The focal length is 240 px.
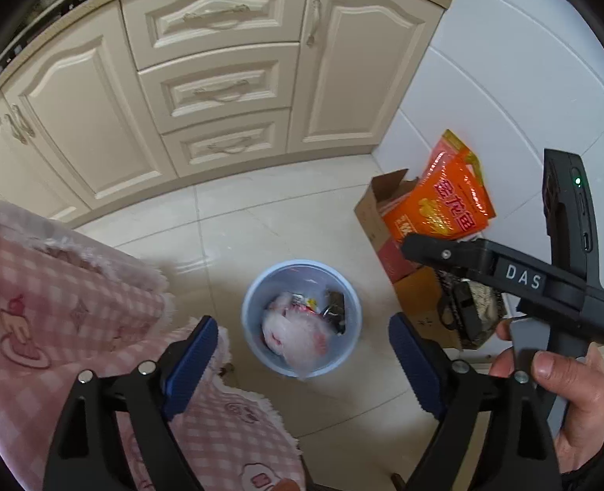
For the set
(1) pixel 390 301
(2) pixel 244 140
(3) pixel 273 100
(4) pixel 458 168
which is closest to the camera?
(4) pixel 458 168

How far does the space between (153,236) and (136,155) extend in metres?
0.307

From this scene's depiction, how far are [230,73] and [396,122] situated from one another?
0.631 metres

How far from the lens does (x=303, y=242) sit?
0.836m

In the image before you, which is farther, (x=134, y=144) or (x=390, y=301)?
(x=390, y=301)

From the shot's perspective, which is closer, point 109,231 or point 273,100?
point 273,100

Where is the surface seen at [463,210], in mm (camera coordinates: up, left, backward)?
(102, -454, -570)

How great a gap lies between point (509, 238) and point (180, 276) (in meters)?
1.018

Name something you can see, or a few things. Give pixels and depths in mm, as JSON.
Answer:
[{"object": "blue bin", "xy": [257, 292], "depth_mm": 510}]

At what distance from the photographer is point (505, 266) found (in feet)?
0.303

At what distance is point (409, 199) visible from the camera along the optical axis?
2.219 feet

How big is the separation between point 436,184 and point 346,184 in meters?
0.414

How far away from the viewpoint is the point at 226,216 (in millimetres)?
836

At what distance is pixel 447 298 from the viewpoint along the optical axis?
0.535m

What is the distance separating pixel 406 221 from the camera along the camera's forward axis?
2.300 ft

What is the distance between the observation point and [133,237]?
2.478ft

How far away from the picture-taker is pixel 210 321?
10.2 centimetres

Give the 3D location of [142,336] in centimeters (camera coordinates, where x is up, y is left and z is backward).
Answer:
(-12.3, 22.1, -26.4)
